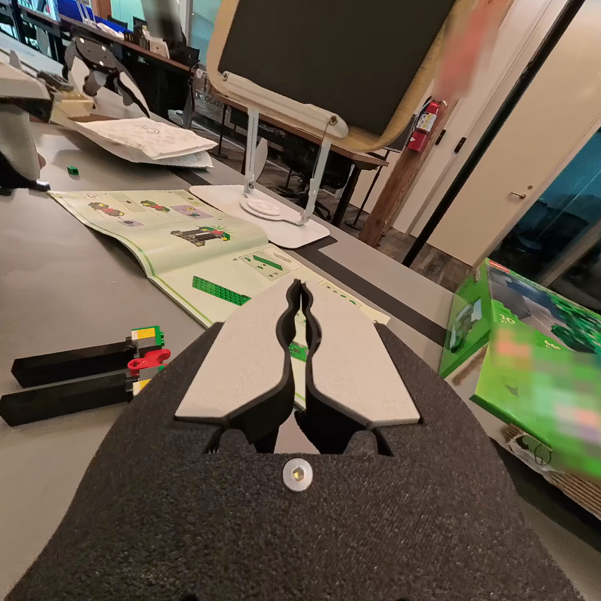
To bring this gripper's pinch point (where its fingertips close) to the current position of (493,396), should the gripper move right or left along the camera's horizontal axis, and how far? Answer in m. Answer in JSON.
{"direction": "right", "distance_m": 0.128}

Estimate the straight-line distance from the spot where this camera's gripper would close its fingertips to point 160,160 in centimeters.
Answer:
44.6

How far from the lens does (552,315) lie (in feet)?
0.90

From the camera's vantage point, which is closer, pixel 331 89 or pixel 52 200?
pixel 52 200

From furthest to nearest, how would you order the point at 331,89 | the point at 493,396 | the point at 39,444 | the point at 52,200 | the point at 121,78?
the point at 121,78
the point at 331,89
the point at 52,200
the point at 493,396
the point at 39,444

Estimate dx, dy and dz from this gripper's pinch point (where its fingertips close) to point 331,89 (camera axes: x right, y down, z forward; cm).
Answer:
(3.9, -25.7, 17.5)

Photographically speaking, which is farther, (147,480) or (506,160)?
(506,160)

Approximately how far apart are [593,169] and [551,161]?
15.34 inches

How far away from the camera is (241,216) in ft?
1.34

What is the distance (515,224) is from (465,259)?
60.8cm

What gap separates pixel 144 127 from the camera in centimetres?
45.8

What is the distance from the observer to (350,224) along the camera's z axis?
295.0cm

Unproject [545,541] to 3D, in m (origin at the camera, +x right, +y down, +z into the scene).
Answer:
(0.158, 0.155, 0.163)

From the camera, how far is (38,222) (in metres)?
0.25

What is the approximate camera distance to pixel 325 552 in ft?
0.13

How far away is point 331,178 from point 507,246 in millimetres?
2394

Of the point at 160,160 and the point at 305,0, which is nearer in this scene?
the point at 305,0

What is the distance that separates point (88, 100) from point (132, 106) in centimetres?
72.8

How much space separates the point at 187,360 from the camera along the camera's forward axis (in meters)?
0.08

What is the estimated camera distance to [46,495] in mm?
110

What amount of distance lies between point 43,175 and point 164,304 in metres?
0.28

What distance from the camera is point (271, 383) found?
7.2 centimetres

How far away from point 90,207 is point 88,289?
0.15 meters

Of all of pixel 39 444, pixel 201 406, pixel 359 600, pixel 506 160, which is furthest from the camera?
pixel 506 160

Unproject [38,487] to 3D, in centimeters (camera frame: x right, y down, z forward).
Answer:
(-11.5, 8.2, 11.1)

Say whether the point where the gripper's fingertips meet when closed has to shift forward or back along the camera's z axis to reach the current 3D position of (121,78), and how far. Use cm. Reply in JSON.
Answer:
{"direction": "forward", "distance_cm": 44.5}

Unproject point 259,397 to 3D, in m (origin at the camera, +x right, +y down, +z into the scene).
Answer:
(-0.011, 0.026, 0.068)
